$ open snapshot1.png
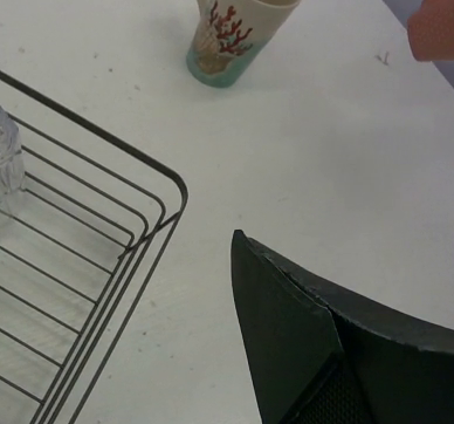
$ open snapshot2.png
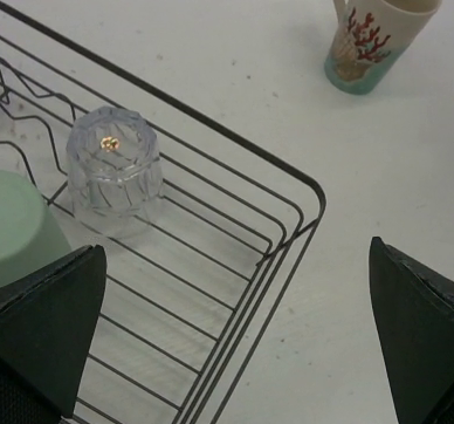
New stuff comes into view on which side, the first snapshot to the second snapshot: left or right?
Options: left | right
left
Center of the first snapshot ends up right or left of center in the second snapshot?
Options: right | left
right
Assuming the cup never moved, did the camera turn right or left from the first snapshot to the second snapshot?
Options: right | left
left
